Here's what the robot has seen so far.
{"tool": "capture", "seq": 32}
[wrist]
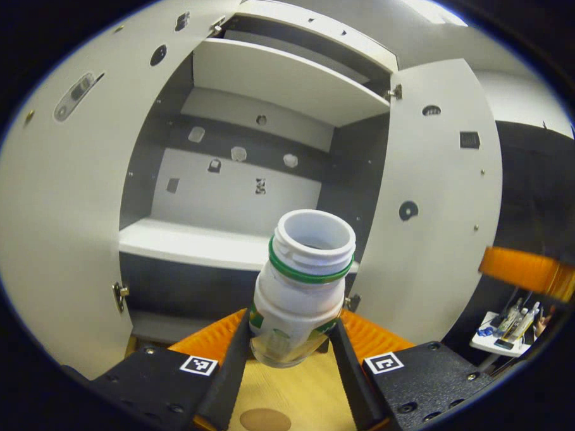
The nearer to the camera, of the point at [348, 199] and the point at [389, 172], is the point at [389, 172].
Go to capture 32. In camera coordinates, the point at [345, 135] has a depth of 0.567 metres.
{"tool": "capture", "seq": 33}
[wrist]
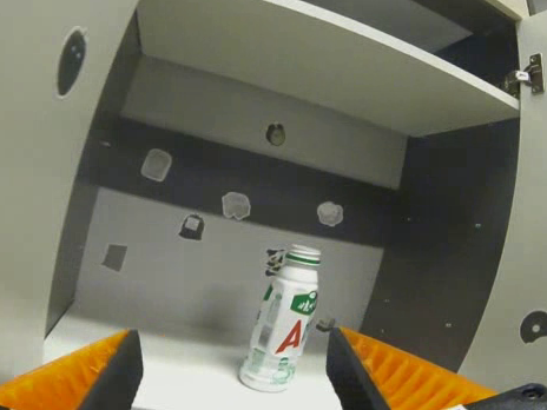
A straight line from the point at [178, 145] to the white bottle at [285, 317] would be 0.333 metres long.
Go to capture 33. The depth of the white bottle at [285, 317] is 0.394 metres.
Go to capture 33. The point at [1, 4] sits 0.085 metres from the camera.
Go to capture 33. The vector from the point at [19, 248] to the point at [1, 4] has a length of 0.147 metres.
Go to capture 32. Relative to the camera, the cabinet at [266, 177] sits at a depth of 0.571 metres.
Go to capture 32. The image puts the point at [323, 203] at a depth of 0.624 metres.
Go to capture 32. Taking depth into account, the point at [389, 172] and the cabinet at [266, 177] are 0.333 metres apart.
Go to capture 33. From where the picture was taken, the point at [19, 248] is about 0.174 metres away.
